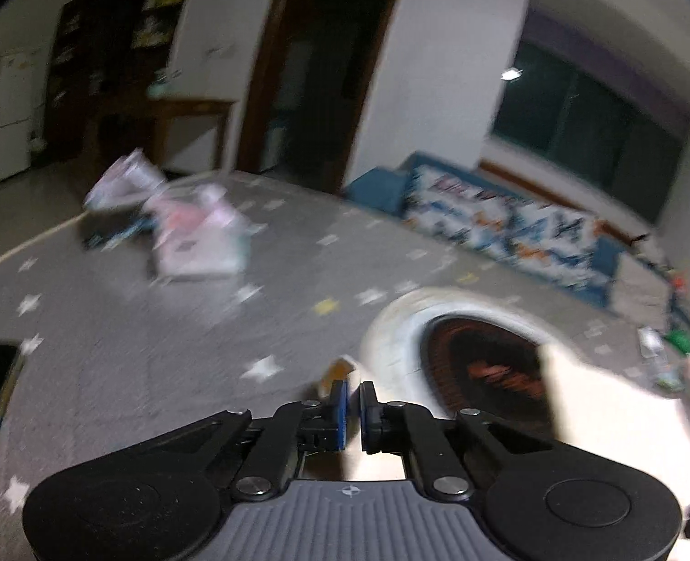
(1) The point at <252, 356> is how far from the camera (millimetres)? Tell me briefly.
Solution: Estimated at 259 millimetres.
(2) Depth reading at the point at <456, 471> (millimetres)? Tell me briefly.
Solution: Its depth is about 61 millimetres.
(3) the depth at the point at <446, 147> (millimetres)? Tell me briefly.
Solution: Maybe 1841 millimetres.
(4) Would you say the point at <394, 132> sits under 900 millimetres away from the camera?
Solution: no
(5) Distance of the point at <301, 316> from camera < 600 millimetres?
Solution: yes
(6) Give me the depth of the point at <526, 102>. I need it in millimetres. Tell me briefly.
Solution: It's 2064 millimetres away.
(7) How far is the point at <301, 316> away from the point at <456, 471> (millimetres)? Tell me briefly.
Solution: Roughly 270 millimetres in a straight line.
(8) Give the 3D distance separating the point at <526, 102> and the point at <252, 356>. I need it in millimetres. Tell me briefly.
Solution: 2738 millimetres or so.
